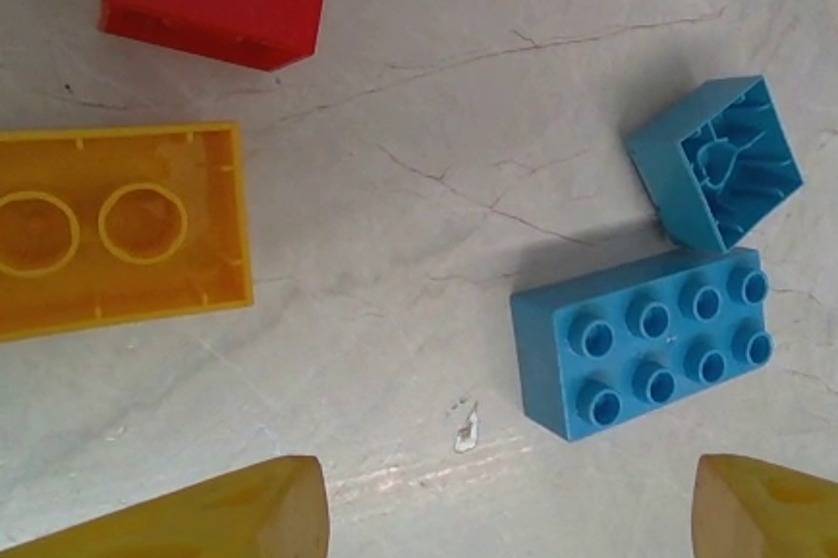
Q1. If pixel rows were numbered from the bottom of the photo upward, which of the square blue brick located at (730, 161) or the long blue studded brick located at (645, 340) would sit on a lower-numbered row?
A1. the long blue studded brick

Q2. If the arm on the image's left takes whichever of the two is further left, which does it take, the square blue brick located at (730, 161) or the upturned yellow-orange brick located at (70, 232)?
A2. the upturned yellow-orange brick

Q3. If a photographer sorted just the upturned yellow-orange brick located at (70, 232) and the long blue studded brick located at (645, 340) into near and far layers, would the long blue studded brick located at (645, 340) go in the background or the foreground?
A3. the background

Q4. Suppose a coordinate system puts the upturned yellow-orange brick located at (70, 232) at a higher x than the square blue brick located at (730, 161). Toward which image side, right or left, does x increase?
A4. left

